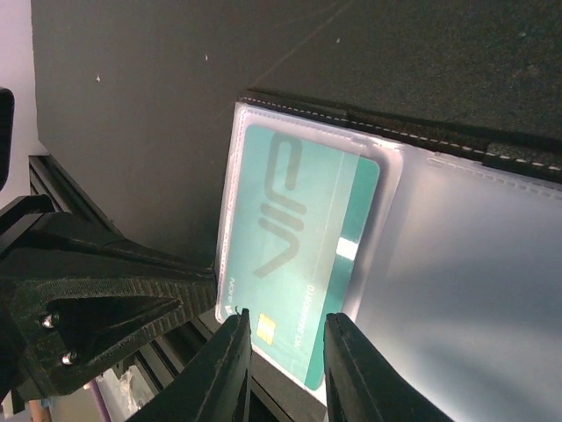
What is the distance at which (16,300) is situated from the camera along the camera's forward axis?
12.1 cm

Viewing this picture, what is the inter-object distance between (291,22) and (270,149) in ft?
0.155

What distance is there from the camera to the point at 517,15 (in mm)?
76

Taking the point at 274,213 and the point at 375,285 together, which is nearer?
the point at 375,285

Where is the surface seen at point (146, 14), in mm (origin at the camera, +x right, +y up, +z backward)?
(-78, 118, -203)

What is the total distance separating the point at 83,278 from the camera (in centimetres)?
12.6

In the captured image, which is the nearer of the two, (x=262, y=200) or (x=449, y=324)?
(x=449, y=324)

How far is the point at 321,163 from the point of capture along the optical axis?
10.6 cm

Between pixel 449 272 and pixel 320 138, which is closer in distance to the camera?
pixel 449 272

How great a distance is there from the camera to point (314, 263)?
11.4 cm

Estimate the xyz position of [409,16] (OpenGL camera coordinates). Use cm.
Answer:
(3.6, 5.4, -9.3)

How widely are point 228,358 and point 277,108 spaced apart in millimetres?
93

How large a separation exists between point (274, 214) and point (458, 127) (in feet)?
0.209

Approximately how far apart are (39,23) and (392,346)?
1.647 feet

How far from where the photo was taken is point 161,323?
149 millimetres

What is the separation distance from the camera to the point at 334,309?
4.40 inches

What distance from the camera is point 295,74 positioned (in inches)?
4.91
